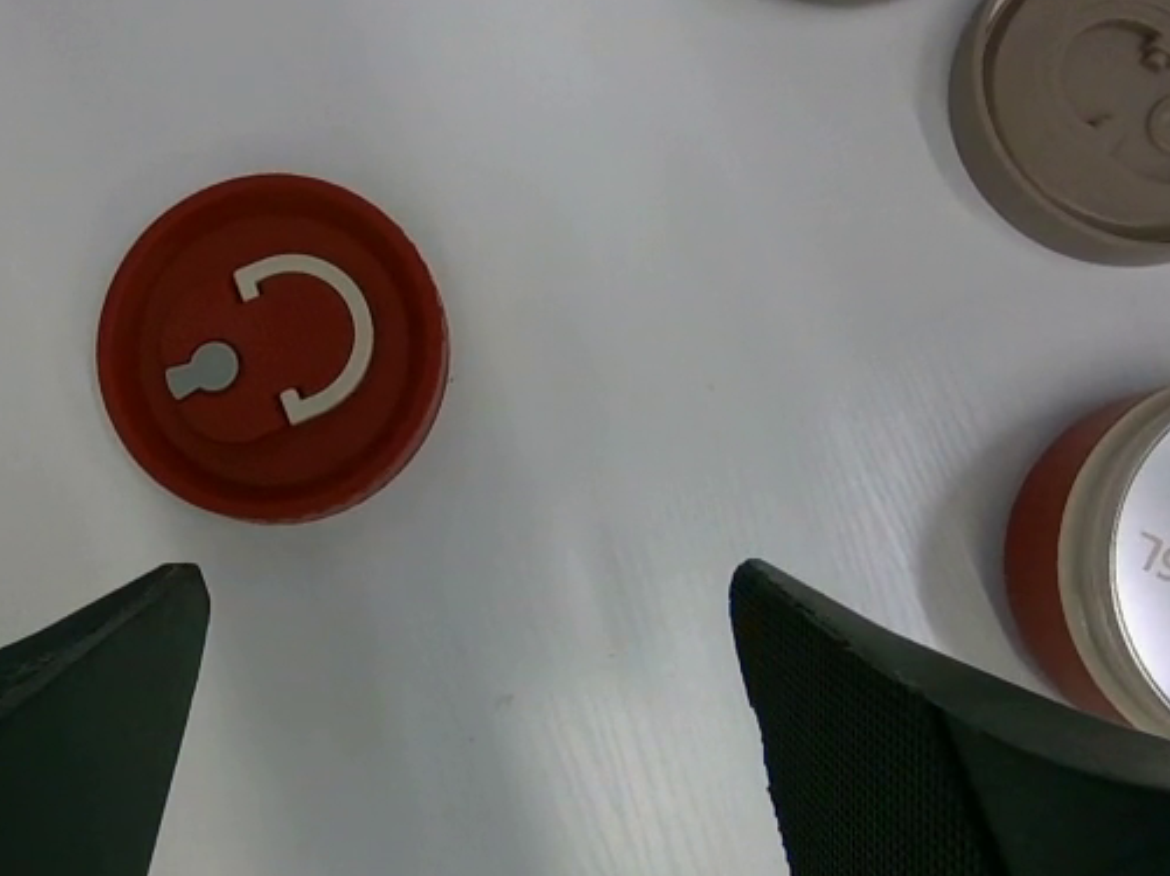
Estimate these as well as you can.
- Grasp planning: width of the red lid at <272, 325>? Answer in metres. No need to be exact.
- The real-world width of the red lid at <272, 325> is close to 0.11 meters.
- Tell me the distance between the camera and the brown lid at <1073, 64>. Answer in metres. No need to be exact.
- Judging by eye, the brown lid at <1073, 64> is 0.30 meters from the camera.
